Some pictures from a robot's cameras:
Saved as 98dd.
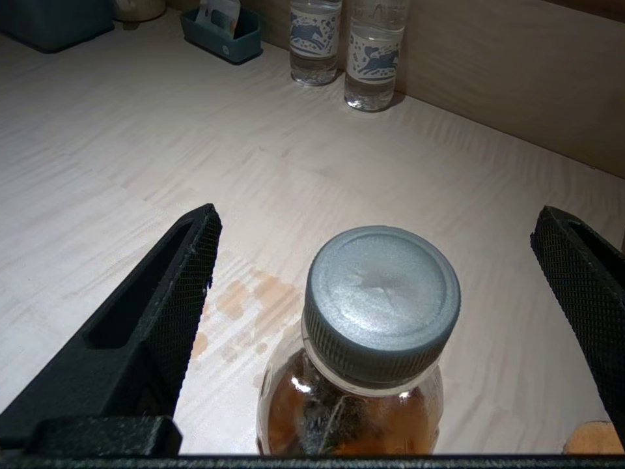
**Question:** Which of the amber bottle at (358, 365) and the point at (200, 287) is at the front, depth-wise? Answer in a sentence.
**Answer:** It looks like the amber bottle at (358, 365) is nearer.

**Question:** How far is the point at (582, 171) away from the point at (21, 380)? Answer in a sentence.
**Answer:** My estimate is 56.2 centimeters.

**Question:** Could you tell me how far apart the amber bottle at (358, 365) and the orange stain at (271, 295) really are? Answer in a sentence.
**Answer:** They're about 27.3 centimeters apart.

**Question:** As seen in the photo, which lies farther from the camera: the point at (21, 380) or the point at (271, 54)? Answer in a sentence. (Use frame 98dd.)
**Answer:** It would be the point at (271, 54).

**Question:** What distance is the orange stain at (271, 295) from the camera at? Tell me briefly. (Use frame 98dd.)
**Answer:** Around 34.8 centimeters.

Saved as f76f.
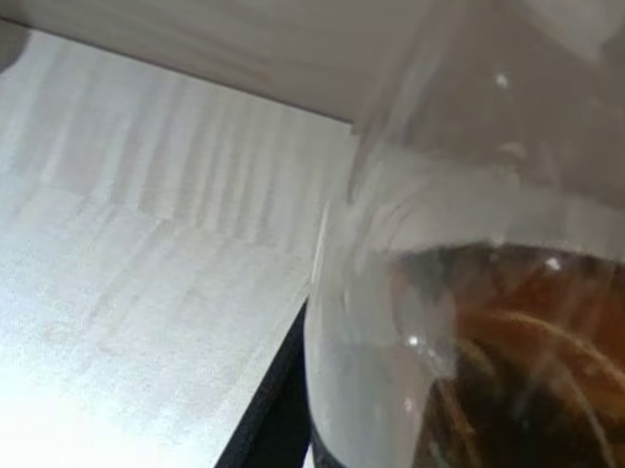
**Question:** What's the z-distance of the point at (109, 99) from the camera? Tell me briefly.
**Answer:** Looks like 33.2 centimeters.

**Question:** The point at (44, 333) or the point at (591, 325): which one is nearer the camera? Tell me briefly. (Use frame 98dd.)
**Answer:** Closer: the point at (591, 325)

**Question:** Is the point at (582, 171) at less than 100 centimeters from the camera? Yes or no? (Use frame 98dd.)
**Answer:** Yes

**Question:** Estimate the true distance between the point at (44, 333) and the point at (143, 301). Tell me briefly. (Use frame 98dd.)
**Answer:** 29.5 centimeters or so.

